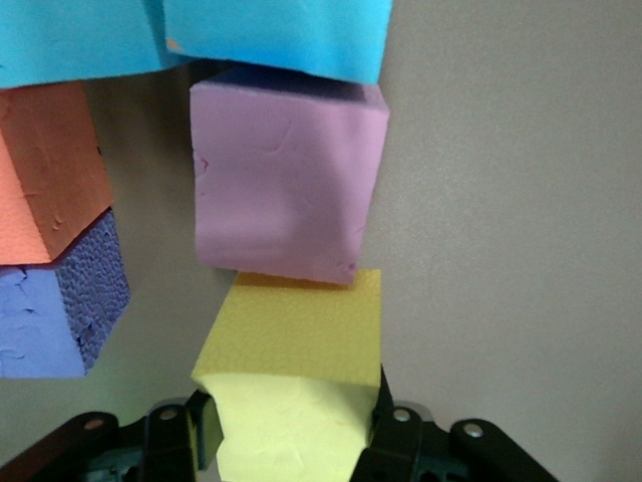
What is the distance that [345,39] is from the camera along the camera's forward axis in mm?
105

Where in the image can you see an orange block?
(45, 171)

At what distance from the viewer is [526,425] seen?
26.5 cm

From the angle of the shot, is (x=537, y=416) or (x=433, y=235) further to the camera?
(x=537, y=416)

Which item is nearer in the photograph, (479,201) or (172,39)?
(172,39)

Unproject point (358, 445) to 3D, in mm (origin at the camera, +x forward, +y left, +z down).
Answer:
(134, -12, 69)

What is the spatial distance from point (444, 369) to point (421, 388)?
22 mm

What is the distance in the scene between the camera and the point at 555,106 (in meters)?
0.164

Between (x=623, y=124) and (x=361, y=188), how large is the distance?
5.03 inches

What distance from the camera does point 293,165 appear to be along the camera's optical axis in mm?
124

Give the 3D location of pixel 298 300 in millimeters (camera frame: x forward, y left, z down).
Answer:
(148, 10, 21)

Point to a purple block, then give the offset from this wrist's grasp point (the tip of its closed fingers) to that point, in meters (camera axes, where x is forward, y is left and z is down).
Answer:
[55,302], offset (-0.008, 0.098, -0.039)

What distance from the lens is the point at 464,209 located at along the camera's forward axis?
18.9 centimetres

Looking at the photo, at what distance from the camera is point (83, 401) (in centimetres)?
27.7

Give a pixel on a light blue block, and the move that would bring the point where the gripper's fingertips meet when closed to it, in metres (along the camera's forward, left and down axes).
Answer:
(272,34), offset (-0.059, 0.004, -0.120)

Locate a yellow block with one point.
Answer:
(296,386)

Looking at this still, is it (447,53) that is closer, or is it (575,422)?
(447,53)

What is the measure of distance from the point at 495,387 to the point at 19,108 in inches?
10.97

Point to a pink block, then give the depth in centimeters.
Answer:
[286, 181], 12.7 centimeters

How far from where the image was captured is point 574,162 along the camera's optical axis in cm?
17.5

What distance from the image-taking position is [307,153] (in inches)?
4.80

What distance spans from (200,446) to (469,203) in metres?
0.154
